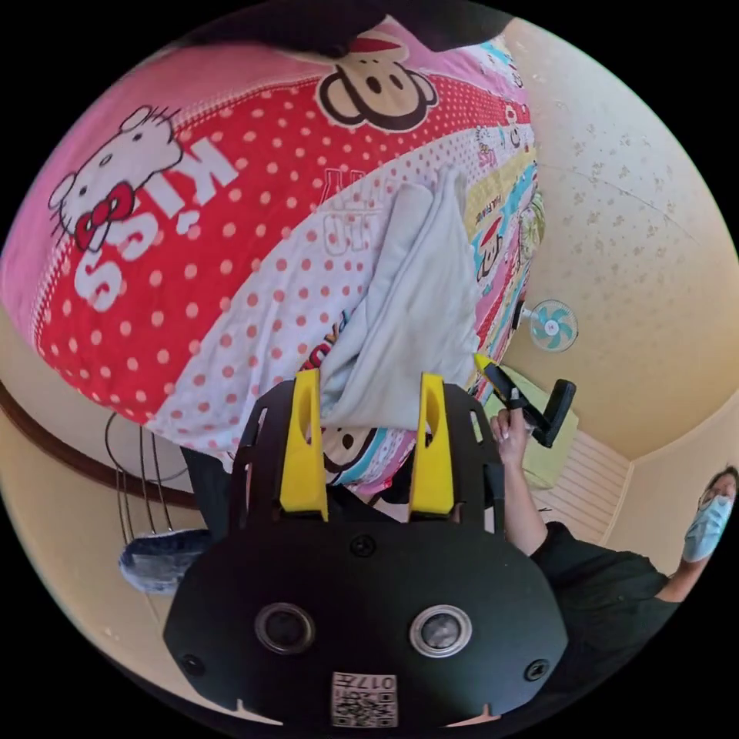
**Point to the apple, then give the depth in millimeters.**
I can't spot any apple.

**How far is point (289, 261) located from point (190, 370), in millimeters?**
Approximately 94 mm.

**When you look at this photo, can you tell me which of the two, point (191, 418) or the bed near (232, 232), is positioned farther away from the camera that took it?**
Point (191, 418).

